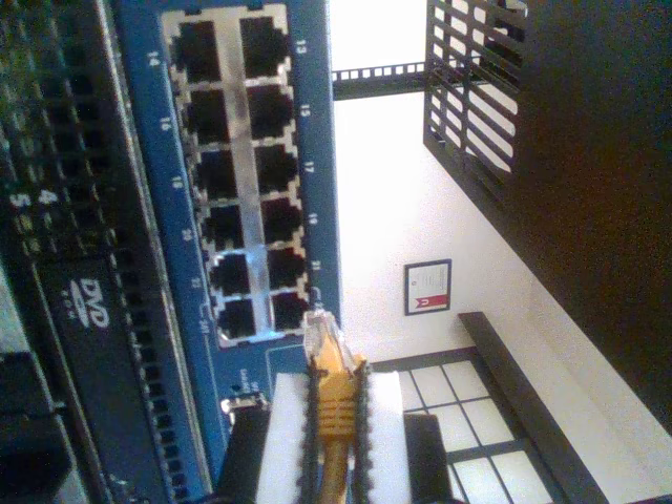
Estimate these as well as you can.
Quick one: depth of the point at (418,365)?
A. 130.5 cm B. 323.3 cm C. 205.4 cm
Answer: B
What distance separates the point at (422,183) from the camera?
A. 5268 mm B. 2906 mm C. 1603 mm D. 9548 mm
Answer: B
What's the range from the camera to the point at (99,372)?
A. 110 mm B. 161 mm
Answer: B
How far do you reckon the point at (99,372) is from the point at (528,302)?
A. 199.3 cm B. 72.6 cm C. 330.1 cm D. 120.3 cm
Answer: C
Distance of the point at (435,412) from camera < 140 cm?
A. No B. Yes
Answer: A
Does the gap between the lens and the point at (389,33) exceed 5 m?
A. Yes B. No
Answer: B
